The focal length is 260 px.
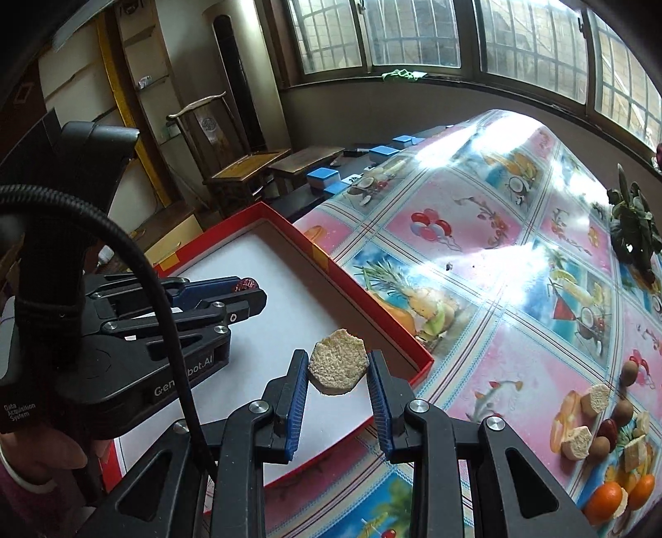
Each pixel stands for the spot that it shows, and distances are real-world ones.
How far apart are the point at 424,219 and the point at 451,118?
44.77 inches

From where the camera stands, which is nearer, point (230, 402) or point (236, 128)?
point (230, 402)

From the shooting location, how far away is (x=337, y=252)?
0.848ft

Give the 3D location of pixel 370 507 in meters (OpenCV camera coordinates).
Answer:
(0.023, 0.131, 0.116)

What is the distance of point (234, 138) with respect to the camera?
1379 millimetres

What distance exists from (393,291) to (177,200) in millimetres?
1990

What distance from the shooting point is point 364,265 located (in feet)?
0.81

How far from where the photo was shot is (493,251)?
231 mm

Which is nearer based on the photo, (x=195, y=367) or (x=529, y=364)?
(x=195, y=367)

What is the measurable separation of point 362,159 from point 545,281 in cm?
34.1

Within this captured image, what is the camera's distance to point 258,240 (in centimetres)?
27.8

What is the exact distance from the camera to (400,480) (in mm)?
124

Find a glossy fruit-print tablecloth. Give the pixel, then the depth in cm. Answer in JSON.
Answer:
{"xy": [475, 257], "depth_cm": 23.0}

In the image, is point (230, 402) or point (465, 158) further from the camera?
point (465, 158)

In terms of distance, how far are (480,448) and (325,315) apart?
158mm

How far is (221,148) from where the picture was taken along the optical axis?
130.6 cm

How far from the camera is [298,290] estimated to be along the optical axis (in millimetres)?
225

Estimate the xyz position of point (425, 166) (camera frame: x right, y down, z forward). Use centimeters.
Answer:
(11.8, -16.4, 28.2)

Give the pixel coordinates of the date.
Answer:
[247, 284]
